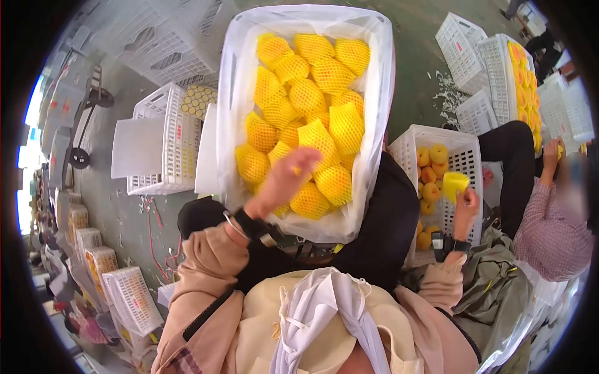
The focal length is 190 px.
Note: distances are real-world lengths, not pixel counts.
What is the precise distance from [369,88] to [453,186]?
0.968 ft

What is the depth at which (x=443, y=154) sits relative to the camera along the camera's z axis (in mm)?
599

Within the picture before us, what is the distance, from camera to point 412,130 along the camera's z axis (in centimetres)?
48.6

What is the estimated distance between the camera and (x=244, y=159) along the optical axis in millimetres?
465

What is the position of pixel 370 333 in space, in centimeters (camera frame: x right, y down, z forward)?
(6.7, 16.0, 15.3)

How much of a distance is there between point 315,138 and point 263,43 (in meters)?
0.303

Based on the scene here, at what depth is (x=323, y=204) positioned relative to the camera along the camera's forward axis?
46.7 cm

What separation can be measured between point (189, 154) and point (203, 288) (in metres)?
0.685

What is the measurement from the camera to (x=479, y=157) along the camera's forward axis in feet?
1.506

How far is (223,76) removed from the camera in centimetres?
35.3

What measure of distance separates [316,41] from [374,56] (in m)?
0.159

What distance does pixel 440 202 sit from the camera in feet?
2.112

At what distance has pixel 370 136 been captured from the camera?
0.384 meters

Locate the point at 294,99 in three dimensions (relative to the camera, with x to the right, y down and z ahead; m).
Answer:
(-0.036, -0.217, 0.442)

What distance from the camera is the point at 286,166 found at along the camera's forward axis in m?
0.287

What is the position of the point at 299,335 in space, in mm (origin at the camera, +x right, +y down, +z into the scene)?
(-9, 144, 142)

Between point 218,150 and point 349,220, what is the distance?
357mm
